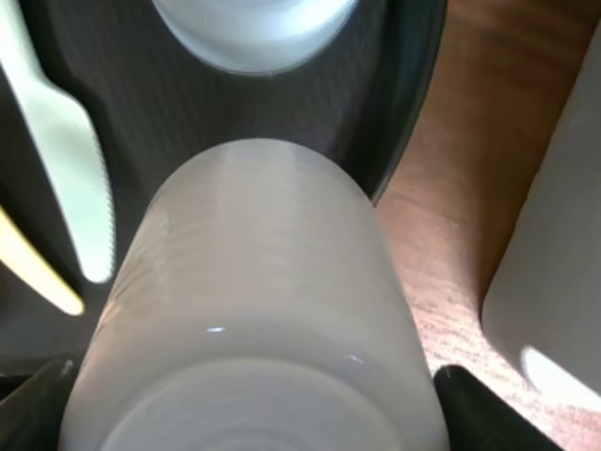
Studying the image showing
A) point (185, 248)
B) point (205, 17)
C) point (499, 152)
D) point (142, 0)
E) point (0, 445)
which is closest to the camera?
point (0, 445)

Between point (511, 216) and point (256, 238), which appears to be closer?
point (256, 238)

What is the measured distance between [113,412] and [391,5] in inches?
6.82

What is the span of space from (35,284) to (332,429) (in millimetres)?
182

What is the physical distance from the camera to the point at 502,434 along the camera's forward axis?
2.97 inches

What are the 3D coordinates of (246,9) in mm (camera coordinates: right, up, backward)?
(-12, 47, -117)

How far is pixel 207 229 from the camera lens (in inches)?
3.62

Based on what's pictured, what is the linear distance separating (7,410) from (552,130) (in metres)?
0.215

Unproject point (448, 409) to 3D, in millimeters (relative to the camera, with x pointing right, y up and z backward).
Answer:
(22, -28, -89)

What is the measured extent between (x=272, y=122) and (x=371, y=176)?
0.043 metres

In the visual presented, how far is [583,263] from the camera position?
0.635 ft

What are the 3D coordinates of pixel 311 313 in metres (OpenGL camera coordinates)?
(0.001, -0.012, -0.074)

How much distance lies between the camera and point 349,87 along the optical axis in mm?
209

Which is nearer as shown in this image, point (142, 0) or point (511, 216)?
point (142, 0)

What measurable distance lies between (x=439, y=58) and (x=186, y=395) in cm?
17.7

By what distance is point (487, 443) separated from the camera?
79 millimetres

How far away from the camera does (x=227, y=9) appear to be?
116mm

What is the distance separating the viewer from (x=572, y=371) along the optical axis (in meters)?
0.189

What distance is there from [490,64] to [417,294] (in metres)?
0.097

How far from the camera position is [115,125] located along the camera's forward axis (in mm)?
205

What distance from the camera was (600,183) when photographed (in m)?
0.194

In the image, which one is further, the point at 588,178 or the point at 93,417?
the point at 588,178

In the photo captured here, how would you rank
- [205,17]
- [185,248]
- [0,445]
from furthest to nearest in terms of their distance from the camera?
[205,17], [185,248], [0,445]
